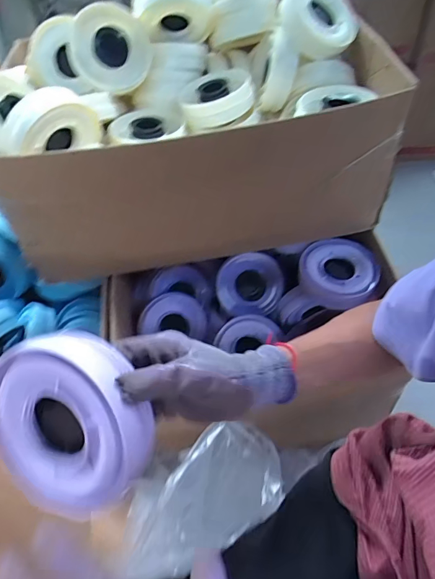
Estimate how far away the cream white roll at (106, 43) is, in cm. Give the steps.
Edges: (112, 2), (113, 95)
Real size ≈ 16.0 cm
Size in pixels = √((113 - 112)² + (95 - 2)²) = 93 px
Focal length ≈ 410 px
Depth = focal length × real size / size in pixels = 410 × 16.0 / 93 = 70.5 cm
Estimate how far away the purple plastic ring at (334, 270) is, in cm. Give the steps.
Edges: (298, 274), (380, 274)
Real size ≈ 14.5 cm
Size in pixels = 380 - 298 = 82 px
Depth = focal length × real size / size in pixels = 410 × 14.5 / 82 = 72.5 cm
